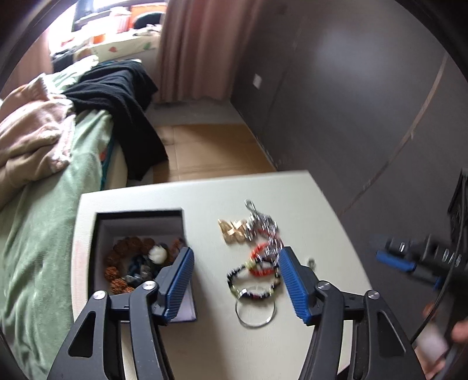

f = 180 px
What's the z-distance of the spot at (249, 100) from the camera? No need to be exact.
1.18 meters.

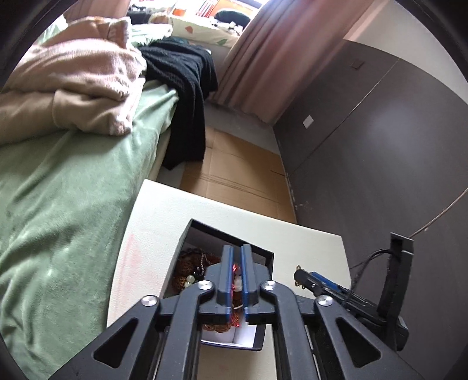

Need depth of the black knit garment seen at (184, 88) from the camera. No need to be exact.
0.45 meters.

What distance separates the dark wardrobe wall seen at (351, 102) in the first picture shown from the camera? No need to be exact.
0.49 meters.

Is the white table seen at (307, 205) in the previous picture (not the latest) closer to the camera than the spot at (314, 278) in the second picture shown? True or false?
False.

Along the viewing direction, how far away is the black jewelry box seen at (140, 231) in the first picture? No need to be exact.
0.20 meters.

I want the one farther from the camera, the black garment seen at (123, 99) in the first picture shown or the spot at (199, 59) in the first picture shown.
The spot at (199, 59) in the first picture shown.

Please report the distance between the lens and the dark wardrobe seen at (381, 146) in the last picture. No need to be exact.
0.59 meters.

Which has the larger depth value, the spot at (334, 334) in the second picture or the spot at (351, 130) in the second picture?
The spot at (351, 130) in the second picture.

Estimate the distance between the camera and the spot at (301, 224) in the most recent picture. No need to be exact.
0.99 meters.

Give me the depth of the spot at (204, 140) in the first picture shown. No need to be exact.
1.08 meters.

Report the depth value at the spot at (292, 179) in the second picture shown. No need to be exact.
1.16 meters.

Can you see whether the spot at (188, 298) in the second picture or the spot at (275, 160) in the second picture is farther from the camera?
The spot at (275, 160) in the second picture.

